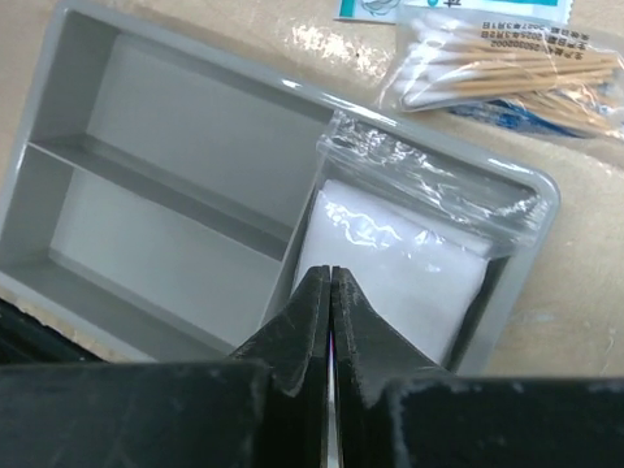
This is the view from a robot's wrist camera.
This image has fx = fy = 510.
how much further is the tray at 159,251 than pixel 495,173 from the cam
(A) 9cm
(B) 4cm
A
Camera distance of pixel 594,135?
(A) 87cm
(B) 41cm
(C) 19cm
C
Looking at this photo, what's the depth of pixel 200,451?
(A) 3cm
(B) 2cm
A
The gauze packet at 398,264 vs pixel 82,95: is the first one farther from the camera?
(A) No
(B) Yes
A
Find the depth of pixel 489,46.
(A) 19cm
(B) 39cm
A
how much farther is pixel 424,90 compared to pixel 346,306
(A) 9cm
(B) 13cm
A
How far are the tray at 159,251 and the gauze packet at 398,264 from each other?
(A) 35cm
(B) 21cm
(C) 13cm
C
